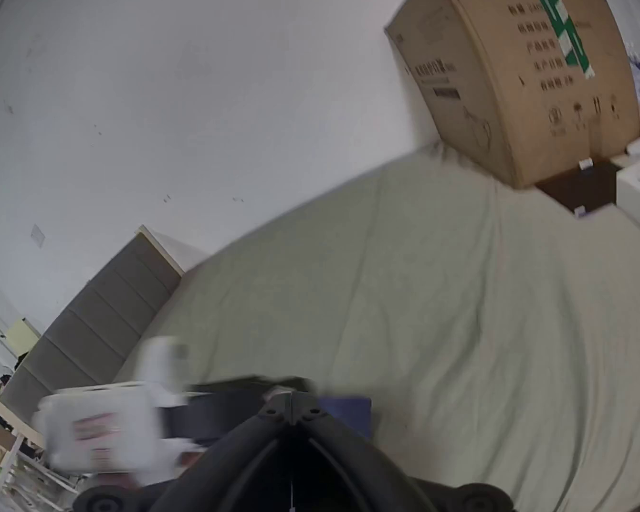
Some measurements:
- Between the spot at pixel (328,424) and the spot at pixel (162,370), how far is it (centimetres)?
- 17.0 centimeters
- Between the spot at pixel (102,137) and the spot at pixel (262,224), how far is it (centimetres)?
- 101.5 centimeters
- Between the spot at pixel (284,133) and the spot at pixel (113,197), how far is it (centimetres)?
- 104.5 centimeters
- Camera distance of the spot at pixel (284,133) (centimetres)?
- 106.0 centimeters
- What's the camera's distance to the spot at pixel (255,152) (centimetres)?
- 110.8 centimeters
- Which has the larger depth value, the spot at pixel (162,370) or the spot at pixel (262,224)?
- the spot at pixel (262,224)
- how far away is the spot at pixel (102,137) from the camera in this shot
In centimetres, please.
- 103.6 centimeters
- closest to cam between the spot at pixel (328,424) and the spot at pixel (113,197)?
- the spot at pixel (328,424)
